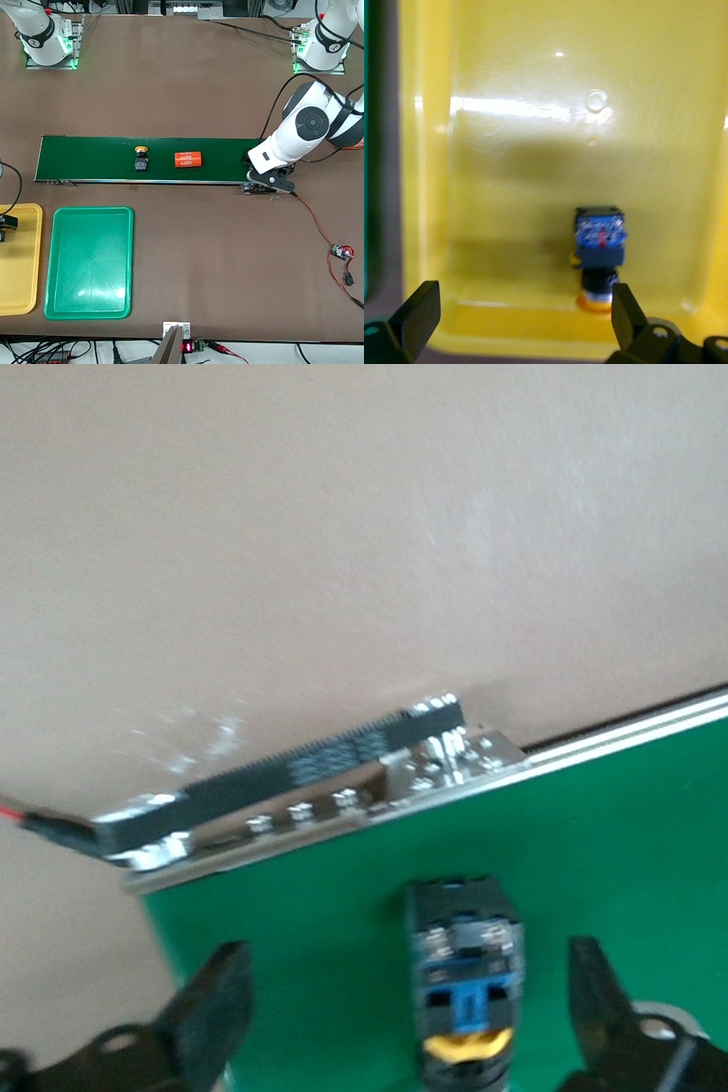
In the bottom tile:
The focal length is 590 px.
### How far should the hand move laterally to line up with the belt @ [296, 771]? Use cm. Count right as positive.
-4.0

### What's the along-axis gap between the gripper tips and the belt @ [296, 771]? Use cm.
3.4

### wrist camera: gripper needs up or down to point at the belt @ [296, 771]?
up

